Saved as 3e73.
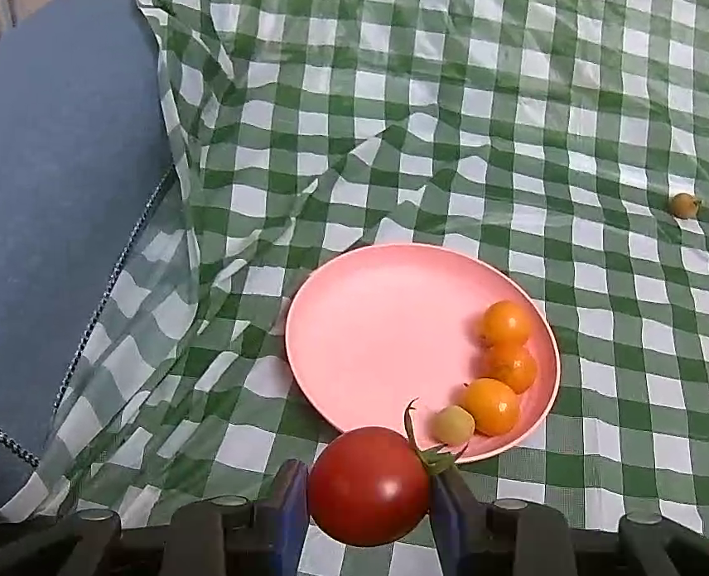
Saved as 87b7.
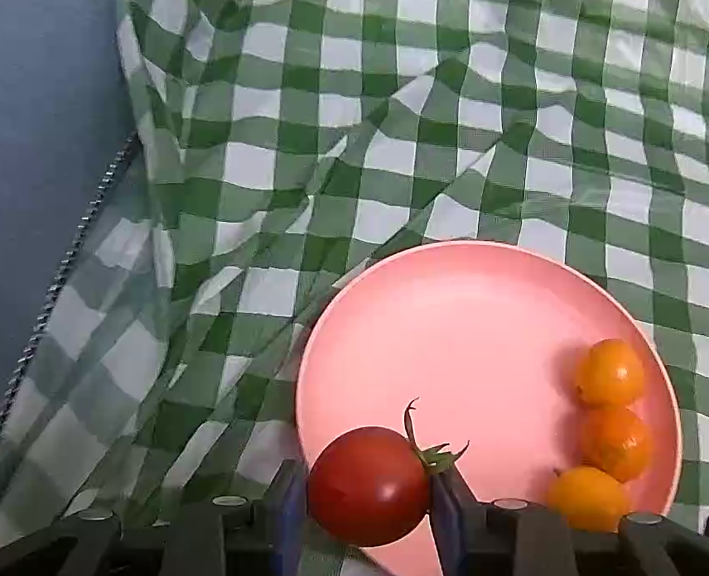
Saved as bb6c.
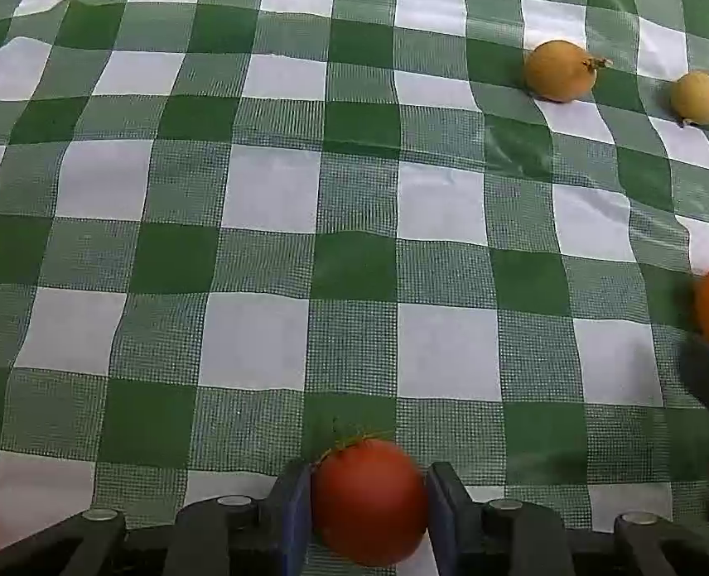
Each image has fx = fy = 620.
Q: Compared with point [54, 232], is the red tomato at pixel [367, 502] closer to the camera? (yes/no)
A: Yes
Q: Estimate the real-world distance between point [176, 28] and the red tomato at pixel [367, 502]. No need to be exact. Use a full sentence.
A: Measured point to point, point [176, 28] and the red tomato at pixel [367, 502] are 21 centimetres apart.
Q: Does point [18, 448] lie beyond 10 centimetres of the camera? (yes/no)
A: Yes
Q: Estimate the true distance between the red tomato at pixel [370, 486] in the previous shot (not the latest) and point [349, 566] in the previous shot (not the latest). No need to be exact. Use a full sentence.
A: The red tomato at pixel [370, 486] in the previous shot (not the latest) and point [349, 566] in the previous shot (not the latest) are 15 centimetres apart.
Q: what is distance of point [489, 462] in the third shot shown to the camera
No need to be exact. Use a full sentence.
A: The depth of point [489, 462] in the third shot shown is 17 centimetres.
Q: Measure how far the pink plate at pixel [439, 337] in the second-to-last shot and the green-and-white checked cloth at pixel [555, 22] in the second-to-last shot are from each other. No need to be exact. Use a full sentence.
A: The distance of the pink plate at pixel [439, 337] in the second-to-last shot from the green-and-white checked cloth at pixel [555, 22] in the second-to-last shot is about 32 centimetres.
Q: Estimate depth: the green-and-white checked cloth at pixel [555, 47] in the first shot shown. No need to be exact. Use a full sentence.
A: The estimated depth of the green-and-white checked cloth at pixel [555, 47] in the first shot shown from the camera is 64 centimetres.
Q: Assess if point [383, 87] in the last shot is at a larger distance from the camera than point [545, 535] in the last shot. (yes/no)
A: Yes
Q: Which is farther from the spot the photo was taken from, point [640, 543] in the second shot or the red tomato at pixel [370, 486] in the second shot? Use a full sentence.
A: Given point [640, 543] in the second shot and the red tomato at pixel [370, 486] in the second shot, the farther one from the lens is the red tomato at pixel [370, 486] in the second shot.
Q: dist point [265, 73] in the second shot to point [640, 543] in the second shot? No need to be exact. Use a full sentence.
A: Between point [265, 73] in the second shot and point [640, 543] in the second shot, the distance is 41 centimetres.
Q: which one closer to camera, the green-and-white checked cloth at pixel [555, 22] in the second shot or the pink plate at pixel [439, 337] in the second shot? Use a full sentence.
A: Of the green-and-white checked cloth at pixel [555, 22] in the second shot and the pink plate at pixel [439, 337] in the second shot, the camera is closer to the pink plate.
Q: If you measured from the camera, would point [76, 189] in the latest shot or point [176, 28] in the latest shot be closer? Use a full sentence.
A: Between point [76, 189] in the latest shot and point [176, 28] in the latest shot, the one closer to the camera is point [76, 189] in the latest shot.
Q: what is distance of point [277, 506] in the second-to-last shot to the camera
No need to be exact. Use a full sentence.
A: The distance between the camera and point [277, 506] in the second-to-last shot comes out to 10 centimetres.
